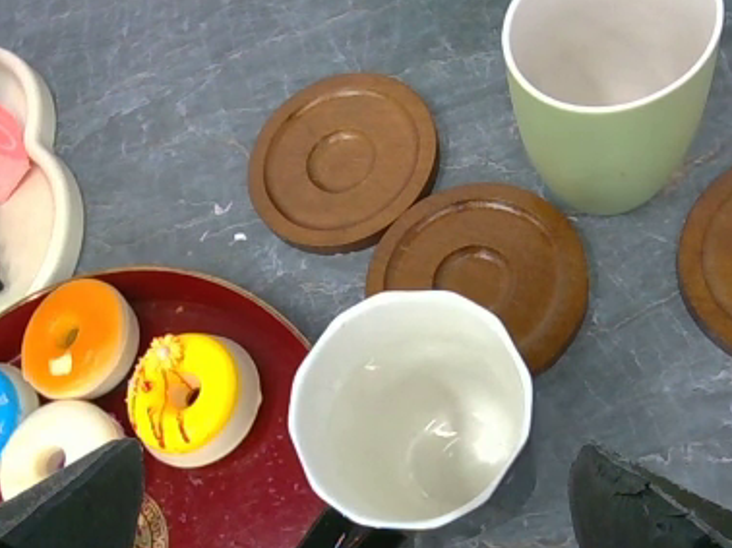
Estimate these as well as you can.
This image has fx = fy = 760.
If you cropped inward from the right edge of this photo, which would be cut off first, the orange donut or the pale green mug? The pale green mug.
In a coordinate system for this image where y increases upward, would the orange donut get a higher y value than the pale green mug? No.
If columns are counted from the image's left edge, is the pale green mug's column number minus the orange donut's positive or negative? Positive.
